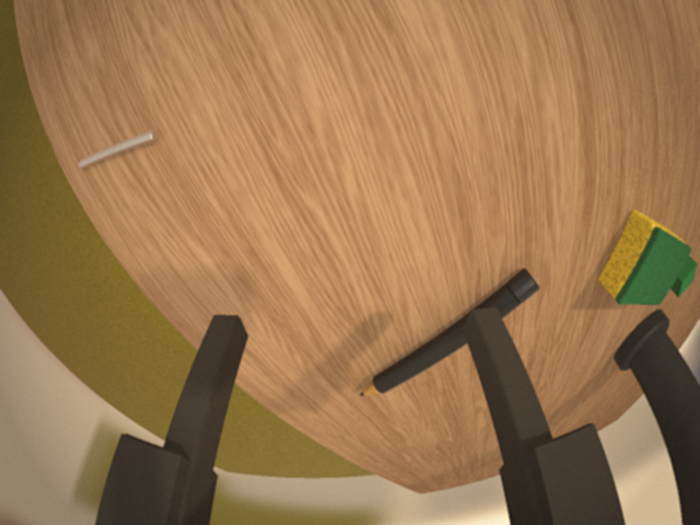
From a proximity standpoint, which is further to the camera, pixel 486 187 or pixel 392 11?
pixel 486 187

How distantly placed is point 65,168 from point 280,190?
0.472ft

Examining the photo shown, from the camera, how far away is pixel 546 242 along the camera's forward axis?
0.121 m

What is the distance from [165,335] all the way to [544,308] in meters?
1.793

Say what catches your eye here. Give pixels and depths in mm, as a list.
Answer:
- sponge (643, 263): 95 mm
- marker (452, 336): 145 mm

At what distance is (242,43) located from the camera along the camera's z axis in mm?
73

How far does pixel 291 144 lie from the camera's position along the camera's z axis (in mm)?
98

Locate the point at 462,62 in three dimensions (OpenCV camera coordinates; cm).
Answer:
(4.2, -7.5, 7.7)

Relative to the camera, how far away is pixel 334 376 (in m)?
0.186

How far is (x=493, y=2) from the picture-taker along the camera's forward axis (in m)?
0.060

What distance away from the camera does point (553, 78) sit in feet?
0.245

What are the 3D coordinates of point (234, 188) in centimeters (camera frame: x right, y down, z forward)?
(-5.0, -3.2, 10.8)

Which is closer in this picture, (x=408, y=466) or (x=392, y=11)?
(x=392, y=11)

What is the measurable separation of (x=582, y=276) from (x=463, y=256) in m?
0.099

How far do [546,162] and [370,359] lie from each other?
0.154 meters

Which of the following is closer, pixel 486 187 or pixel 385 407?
pixel 486 187

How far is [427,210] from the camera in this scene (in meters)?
0.114

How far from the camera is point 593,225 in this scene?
0.114 m
